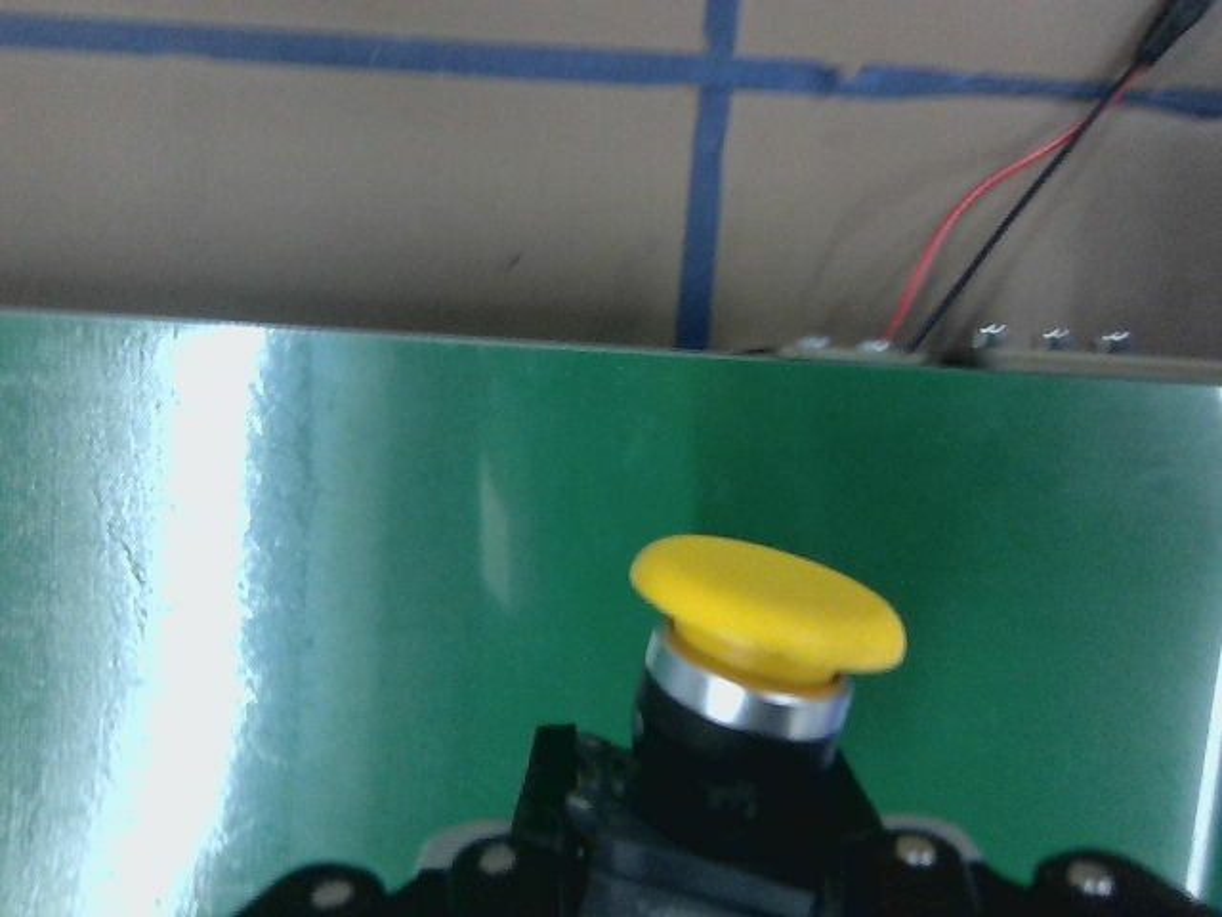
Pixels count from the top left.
The distance between the camera and the yellow button comes out to 12.8 centimetres.
At its longest, the yellow button measures roughly 4.4 centimetres.
